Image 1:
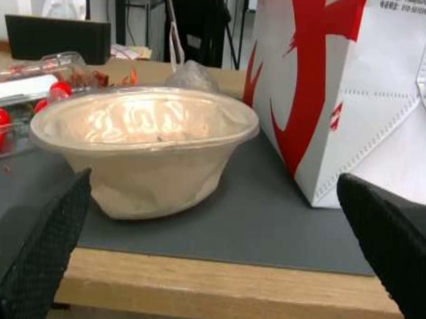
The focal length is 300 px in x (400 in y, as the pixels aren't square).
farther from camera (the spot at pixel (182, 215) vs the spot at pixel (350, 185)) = spot at pixel (182, 215)
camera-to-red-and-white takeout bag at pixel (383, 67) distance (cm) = 29
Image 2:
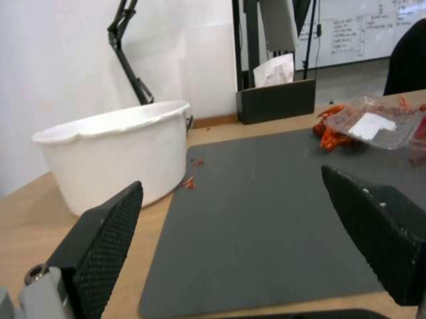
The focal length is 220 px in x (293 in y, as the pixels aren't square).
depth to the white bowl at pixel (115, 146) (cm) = 26
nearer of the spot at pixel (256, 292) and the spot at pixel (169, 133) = spot at pixel (256, 292)
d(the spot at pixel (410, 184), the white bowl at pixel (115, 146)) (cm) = 36
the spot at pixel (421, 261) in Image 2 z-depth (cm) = 7
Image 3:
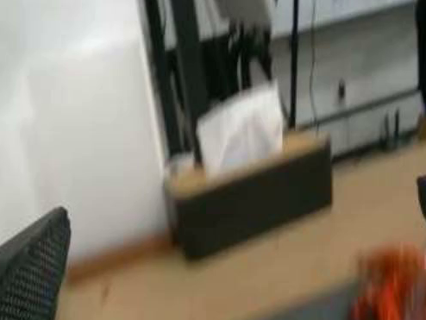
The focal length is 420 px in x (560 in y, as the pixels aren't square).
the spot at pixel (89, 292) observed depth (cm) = 57
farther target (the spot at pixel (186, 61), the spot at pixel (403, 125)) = spot at pixel (403, 125)
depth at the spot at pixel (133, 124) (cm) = 57
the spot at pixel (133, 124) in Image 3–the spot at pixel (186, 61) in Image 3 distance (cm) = 21
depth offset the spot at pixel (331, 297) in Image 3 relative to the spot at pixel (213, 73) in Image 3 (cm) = -207
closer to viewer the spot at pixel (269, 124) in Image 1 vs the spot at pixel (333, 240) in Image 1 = spot at pixel (333, 240) in Image 1
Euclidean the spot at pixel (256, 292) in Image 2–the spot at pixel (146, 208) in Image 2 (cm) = 19
